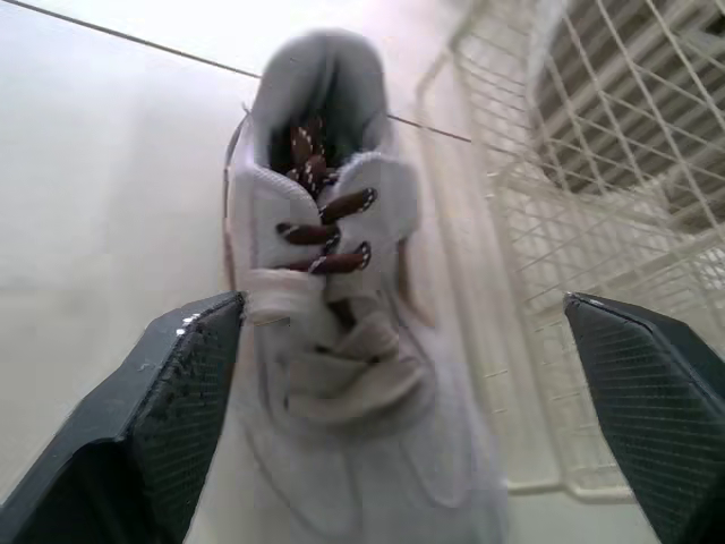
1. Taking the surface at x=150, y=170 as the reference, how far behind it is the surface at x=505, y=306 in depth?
5.9 cm
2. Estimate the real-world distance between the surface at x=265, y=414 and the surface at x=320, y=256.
5.9 cm
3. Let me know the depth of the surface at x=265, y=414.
14.6 cm
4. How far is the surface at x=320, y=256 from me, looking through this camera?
12.5 cm
